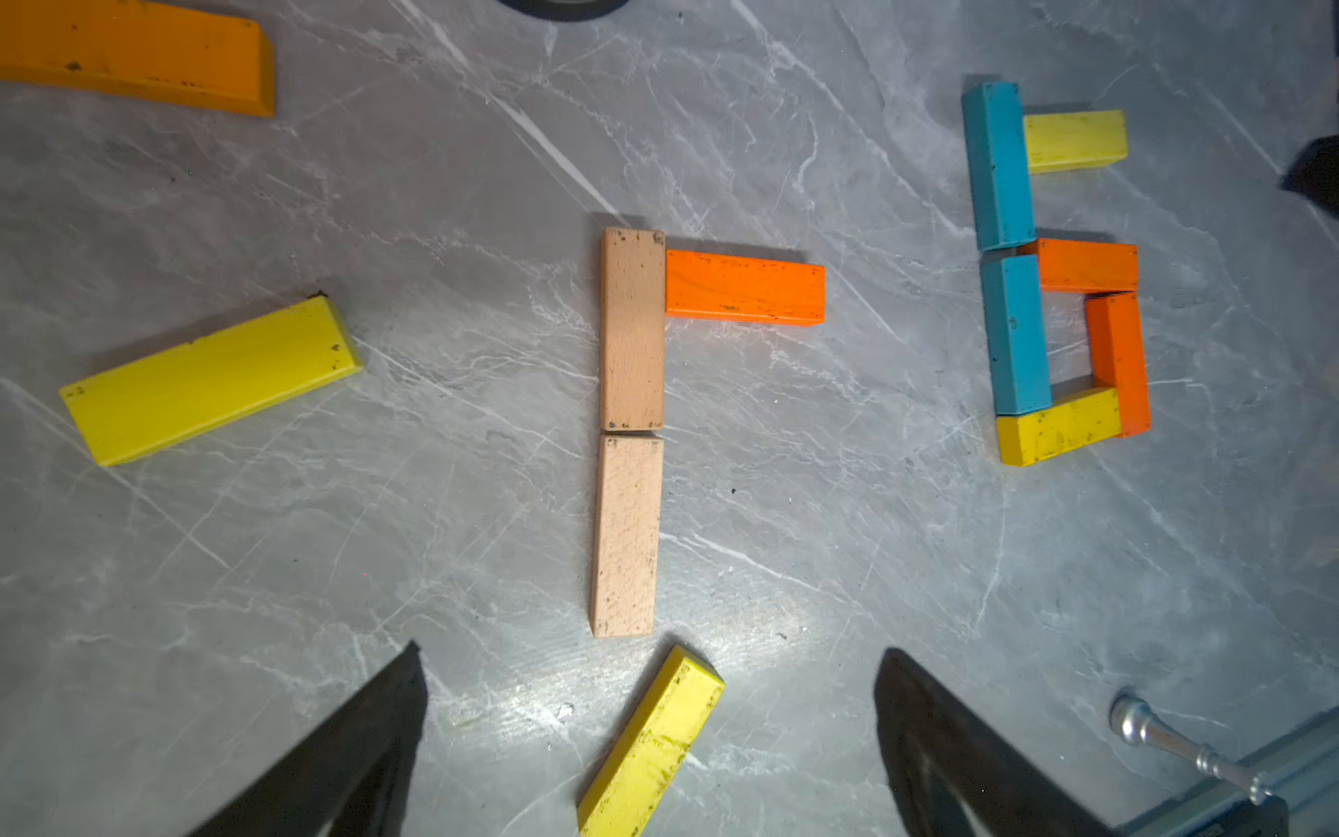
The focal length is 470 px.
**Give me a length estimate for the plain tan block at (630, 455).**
around 89mm

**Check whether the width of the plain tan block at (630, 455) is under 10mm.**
no

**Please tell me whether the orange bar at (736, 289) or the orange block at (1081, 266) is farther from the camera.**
The orange block is further away.

